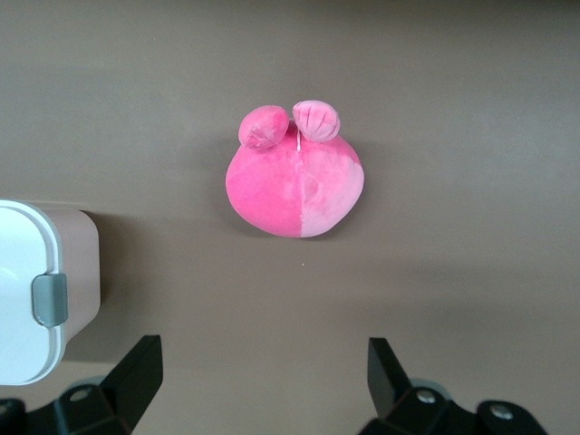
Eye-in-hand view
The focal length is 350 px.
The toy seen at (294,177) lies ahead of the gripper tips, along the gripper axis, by 0.27 m.
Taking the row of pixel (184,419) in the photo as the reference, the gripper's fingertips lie above it.
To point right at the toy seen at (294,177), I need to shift 0.02 m to the right and 0.08 m up.
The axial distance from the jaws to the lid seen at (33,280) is 0.26 m.
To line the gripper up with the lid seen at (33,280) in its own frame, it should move 0.30 m to the left and 0.05 m down.
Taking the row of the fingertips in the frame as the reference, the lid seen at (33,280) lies above it.
